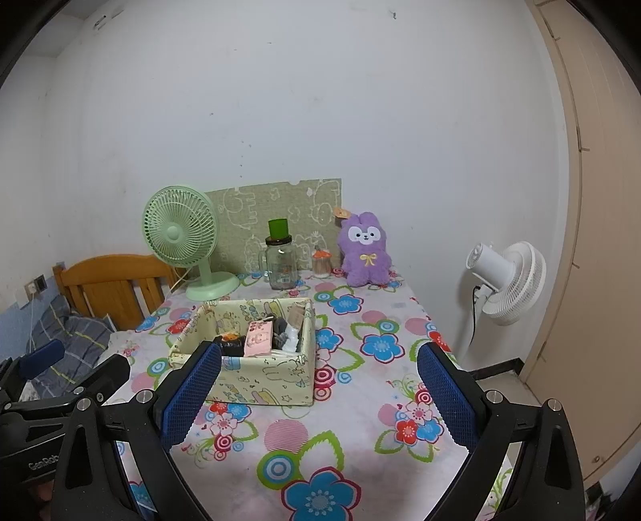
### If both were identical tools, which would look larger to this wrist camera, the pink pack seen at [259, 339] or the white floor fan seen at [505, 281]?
the pink pack

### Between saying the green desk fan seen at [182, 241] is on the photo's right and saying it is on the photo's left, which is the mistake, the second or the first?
the first

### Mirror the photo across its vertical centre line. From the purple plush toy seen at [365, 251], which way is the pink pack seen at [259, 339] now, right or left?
right

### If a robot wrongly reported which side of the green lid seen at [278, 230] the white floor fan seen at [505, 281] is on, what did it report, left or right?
left

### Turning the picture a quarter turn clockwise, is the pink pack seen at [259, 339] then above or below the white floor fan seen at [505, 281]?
above

